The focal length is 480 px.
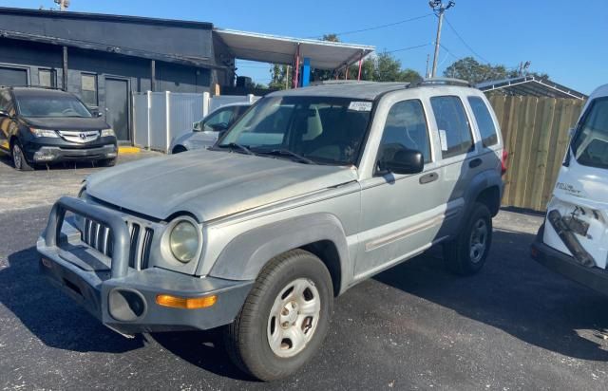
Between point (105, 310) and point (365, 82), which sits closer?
point (105, 310)

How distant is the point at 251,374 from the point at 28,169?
9.58 m

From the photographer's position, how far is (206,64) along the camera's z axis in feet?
60.6

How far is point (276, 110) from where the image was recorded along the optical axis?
4.52 m

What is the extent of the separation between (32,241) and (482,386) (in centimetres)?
501

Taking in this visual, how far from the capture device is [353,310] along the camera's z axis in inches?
165

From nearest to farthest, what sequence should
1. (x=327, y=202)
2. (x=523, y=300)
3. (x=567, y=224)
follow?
(x=327, y=202) → (x=567, y=224) → (x=523, y=300)

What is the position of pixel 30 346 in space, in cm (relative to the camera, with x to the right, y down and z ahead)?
(-190, 106, 337)

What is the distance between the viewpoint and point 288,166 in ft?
11.8

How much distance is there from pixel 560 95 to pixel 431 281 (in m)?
12.1

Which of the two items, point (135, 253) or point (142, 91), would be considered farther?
point (142, 91)

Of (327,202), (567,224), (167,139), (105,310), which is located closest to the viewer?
(105,310)

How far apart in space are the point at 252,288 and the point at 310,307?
591 mm

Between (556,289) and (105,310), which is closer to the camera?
(105,310)

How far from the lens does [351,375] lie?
10.5ft

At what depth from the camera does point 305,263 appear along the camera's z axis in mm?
3023

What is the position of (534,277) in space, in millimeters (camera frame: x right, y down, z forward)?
(2570, 917, 5395)

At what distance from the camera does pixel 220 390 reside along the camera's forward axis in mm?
2957

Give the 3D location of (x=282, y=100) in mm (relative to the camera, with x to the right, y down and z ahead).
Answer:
(-204, -911, 4613)

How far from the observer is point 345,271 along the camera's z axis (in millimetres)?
3430

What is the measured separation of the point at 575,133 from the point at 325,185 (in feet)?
8.34

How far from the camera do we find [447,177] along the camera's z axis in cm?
452

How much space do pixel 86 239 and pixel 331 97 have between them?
2243 mm
